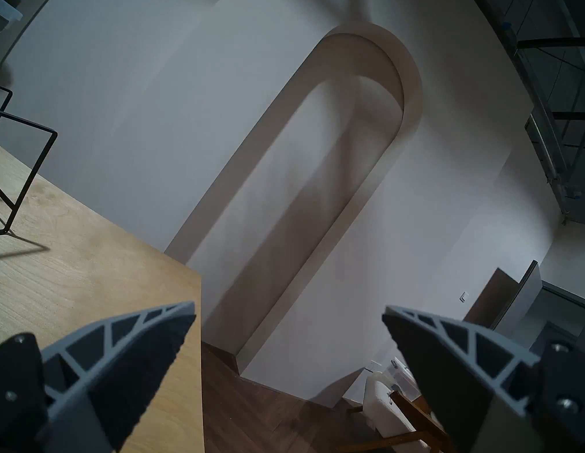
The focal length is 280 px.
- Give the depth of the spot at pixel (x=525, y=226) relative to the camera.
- 263 cm.
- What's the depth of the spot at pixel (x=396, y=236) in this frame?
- 180 cm.
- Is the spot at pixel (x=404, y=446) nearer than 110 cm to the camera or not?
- Nope.
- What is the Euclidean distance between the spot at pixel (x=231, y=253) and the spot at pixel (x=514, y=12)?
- 330 cm.
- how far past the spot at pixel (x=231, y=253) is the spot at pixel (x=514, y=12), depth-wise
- 36 cm.
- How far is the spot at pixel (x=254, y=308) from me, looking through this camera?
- 182 cm.
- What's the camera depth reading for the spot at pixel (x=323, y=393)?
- 193 cm.
